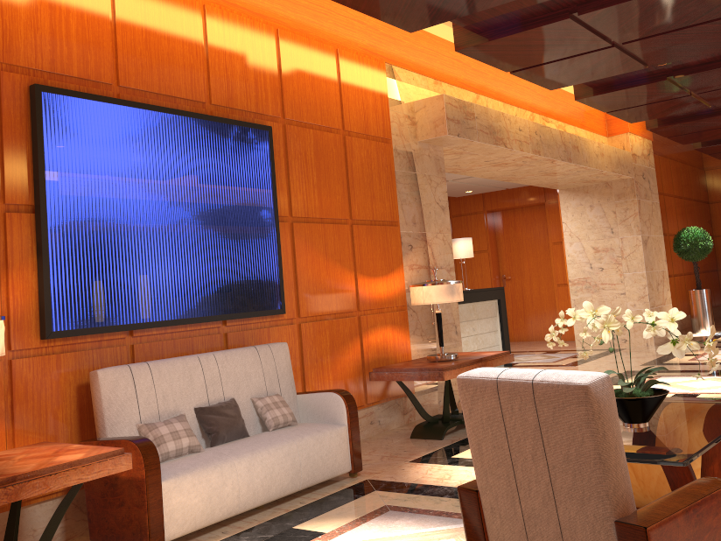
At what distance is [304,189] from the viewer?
6.30 meters

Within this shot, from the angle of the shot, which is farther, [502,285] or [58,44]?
[502,285]

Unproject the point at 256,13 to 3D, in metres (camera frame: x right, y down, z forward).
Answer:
(-0.83, -2.05, 6.05)

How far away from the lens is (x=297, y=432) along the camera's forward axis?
5.05 m

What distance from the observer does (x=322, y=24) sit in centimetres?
674

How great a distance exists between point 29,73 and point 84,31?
501 mm

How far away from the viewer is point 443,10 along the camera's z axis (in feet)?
18.6

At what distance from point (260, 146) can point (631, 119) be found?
258 inches

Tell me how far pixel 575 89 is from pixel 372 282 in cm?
390

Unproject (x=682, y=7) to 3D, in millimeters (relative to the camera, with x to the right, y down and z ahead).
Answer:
(2570, -2093, 6077)

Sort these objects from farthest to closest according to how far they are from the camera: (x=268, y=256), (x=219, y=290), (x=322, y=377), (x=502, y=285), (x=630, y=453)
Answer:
(x=502, y=285)
(x=322, y=377)
(x=268, y=256)
(x=219, y=290)
(x=630, y=453)

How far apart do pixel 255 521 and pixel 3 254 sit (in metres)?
2.05

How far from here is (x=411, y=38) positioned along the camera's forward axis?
7973mm

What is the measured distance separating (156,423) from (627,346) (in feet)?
32.9

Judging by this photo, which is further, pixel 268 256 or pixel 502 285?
pixel 502 285

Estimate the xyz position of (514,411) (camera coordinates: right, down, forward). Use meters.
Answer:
(0.46, 0.43, 2.39)

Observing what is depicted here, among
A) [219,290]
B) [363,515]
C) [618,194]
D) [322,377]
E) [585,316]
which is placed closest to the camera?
[585,316]

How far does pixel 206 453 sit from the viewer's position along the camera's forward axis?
453 cm

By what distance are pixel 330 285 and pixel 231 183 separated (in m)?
1.37

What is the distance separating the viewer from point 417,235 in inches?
305

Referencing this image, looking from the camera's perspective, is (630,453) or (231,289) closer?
(630,453)

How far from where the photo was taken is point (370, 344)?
6.87 meters

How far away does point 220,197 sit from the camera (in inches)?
215
